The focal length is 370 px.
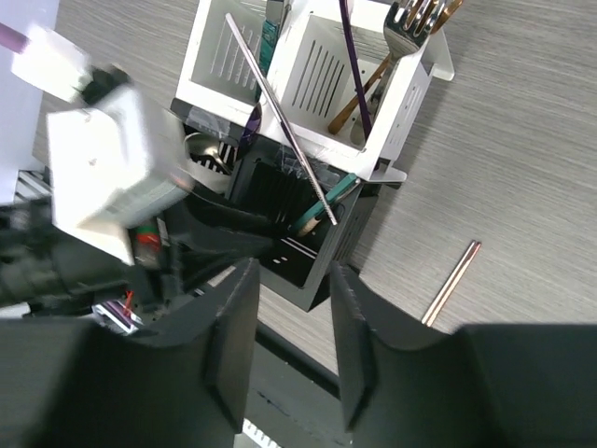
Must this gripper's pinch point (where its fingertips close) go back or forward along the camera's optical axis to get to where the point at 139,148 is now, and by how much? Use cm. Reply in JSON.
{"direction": "back", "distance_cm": 2.1}

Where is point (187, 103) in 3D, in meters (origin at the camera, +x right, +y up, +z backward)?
(-0.096, 0.102, -0.309)

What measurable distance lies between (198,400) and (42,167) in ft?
2.463

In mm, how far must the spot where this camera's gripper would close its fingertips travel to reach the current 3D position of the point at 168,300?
119

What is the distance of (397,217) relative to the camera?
1.201 ft

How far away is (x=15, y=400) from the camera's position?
30mm

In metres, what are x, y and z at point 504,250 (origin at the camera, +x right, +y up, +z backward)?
(0.184, -0.024, -0.326)

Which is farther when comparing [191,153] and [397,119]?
[191,153]

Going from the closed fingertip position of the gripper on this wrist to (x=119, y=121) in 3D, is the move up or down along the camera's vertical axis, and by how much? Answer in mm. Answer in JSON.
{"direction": "up", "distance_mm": 55}

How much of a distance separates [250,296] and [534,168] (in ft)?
0.968

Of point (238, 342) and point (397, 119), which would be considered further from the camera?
point (397, 119)

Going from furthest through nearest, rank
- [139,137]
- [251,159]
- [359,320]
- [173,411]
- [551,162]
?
[551,162]
[251,159]
[139,137]
[359,320]
[173,411]

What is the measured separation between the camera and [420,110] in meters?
0.347

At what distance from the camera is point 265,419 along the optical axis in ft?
1.505

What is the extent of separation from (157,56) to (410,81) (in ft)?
1.290

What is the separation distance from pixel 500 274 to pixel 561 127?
0.134 meters

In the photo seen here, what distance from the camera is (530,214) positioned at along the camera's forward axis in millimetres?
315

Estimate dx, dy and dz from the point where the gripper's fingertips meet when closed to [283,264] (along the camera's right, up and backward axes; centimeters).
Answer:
(-1.1, -1.6, -15.6)

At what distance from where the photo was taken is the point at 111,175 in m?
0.132

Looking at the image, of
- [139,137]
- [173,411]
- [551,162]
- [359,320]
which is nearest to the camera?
[173,411]

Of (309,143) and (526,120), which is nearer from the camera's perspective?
(309,143)

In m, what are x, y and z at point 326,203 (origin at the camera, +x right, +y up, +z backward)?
(0.019, 0.014, -0.254)

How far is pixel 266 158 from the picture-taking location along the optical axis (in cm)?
27.6

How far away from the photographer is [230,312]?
9.3 cm

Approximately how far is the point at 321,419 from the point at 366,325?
0.398 meters

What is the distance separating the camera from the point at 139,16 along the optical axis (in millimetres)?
498

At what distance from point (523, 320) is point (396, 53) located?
257mm
